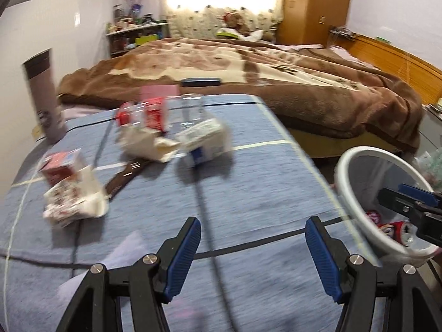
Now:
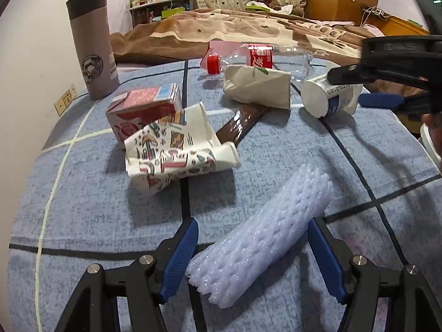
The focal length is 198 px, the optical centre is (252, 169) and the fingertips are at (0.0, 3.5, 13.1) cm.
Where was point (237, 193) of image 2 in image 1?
[103, 234]
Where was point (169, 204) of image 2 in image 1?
[70, 236]
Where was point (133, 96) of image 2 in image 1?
[54, 158]
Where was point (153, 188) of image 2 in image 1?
[59, 225]
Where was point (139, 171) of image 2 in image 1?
[49, 214]
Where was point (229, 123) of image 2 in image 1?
[116, 176]
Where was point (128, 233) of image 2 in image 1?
[48, 251]
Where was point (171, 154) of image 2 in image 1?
[70, 203]
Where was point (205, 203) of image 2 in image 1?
[87, 237]
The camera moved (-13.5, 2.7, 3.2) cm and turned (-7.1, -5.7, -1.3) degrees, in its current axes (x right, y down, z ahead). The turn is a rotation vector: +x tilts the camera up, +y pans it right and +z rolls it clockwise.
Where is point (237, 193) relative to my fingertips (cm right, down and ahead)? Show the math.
Match in image 1: (103, 234)
Lens distortion: too large to triangulate
Estimated depth ≈ 15.2 cm
Right of the camera = (x - centre x) × depth / focal length = (237 - 252) × 15.2 / 198 = -1.2 cm
Down from the camera = (y - centre y) × depth / focal length = (193 - 169) × 15.2 / 198 = 1.8 cm
From the fingertips = (right, down, depth) - fingertips = (-1.2, 1.8, 15.2) - (0.0, 3.5, 13.1) = (-1.2, -1.7, 2.1) cm
Between the fingers? no
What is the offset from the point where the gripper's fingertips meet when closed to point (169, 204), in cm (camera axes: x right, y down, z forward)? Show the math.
Match in image 1: (70, 236)
Lens distortion: too large to triangulate
Estimated depth ≈ 14.0 cm
Right of the camera ≈ -6.3 cm
Down from the camera ≈ 2.7 cm
From the fingertips = (right, down, depth) - fingertips = (-6.3, 2.7, 14.0) - (0.0, 3.5, 13.1) = (-6.3, -0.8, 0.9) cm
Between the fingers? no
